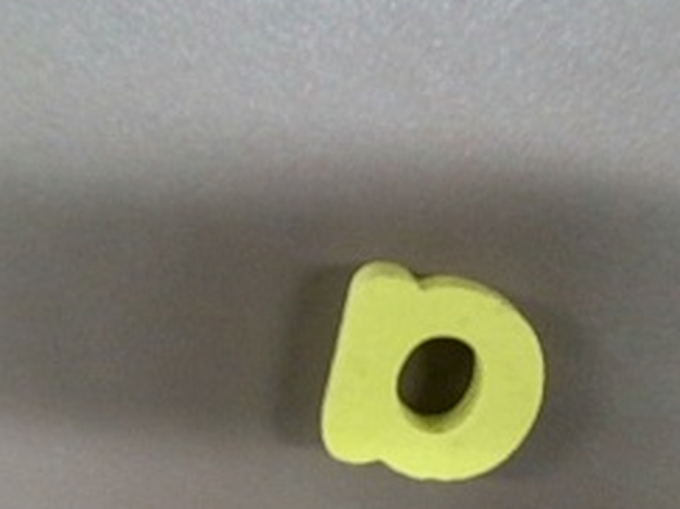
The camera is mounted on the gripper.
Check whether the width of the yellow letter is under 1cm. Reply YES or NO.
NO

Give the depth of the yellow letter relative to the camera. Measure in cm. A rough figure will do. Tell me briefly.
13cm.

